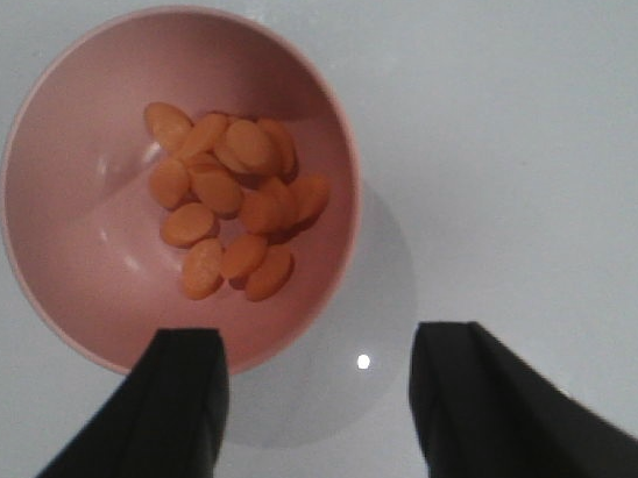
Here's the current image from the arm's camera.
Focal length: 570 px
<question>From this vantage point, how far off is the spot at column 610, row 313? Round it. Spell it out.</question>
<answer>ten inches</answer>
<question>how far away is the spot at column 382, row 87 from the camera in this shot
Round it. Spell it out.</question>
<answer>ten inches</answer>
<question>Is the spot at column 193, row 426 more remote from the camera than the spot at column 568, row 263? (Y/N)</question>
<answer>N</answer>
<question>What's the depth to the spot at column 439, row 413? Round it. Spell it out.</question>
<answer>four inches</answer>
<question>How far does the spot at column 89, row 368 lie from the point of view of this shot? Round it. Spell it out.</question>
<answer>eleven inches</answer>
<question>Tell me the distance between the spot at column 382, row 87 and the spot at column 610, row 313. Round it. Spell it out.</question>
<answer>five inches</answer>
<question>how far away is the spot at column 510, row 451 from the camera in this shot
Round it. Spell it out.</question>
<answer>three inches</answer>
